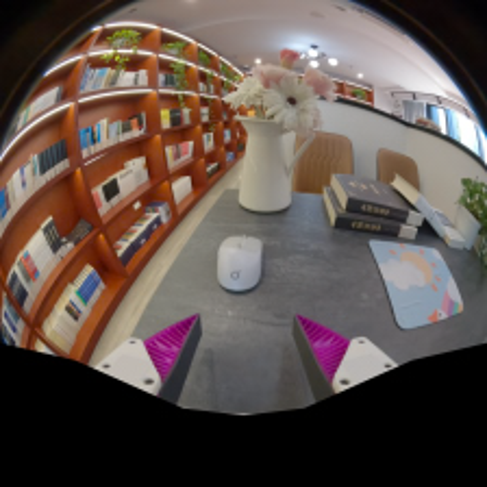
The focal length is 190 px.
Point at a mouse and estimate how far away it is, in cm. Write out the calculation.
Pixel: (240, 257)
Edges: (218, 263), (261, 263)
Apparent size = 261 - 218 = 43 px
Real size: about 6.0 cm
Distance from the camera = focal length * real size / apparent size = 190 * 6.0 / 43 = 26.5 cm
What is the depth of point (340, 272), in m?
0.27
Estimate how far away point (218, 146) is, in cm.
281.6
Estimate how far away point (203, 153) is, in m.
2.17
